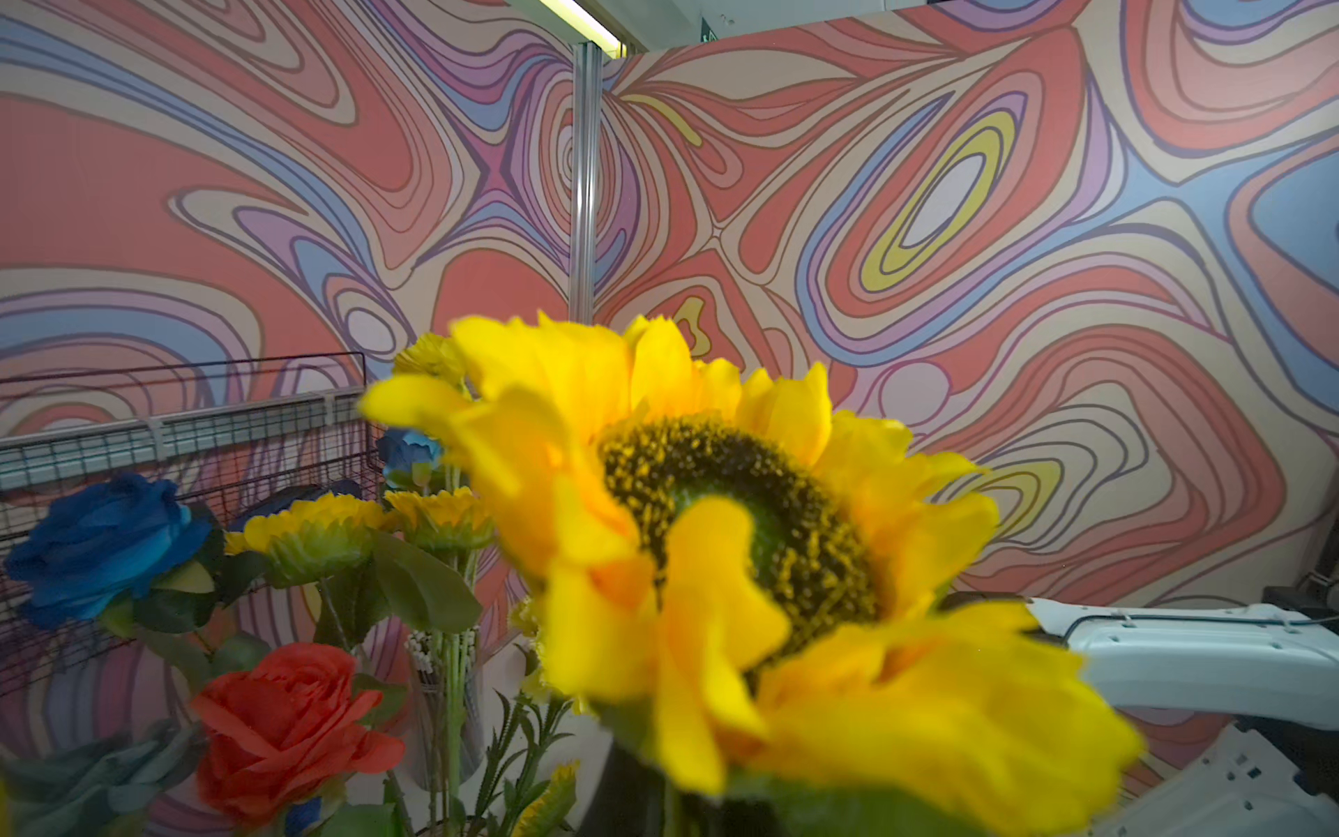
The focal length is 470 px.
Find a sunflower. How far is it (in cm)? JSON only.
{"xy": [314, 538], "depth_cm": 29.9}
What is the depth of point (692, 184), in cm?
76.0
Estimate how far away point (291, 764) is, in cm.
19.8
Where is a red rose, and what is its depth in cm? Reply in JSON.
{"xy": [281, 713], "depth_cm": 21.1}
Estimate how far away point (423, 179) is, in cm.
60.9
